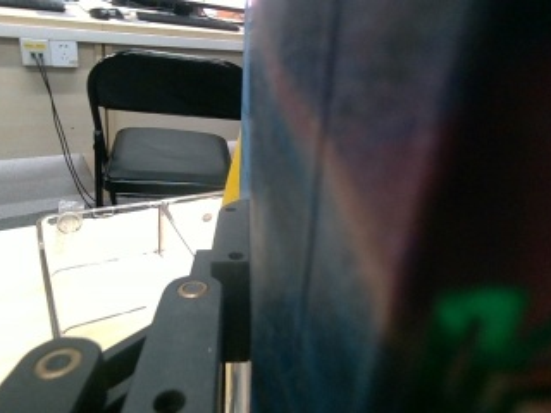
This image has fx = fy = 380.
I need to know which is nearer the camera, the spot at pixel 114,314 or the spot at pixel 174,45. -> The spot at pixel 114,314
I need to know which is nearer the camera, the spot at pixel 228,55 or the spot at pixel 179,69. -> The spot at pixel 179,69
I need to know which is nearer the camera, the spot at pixel 80,57 or the spot at pixel 193,38. -> The spot at pixel 80,57
From the camera, how far is the spot at pixel 28,164? -> 133 centimeters
What distance is there between the spot at pixel 228,55 and the spot at pixel 80,57? -> 59 centimeters
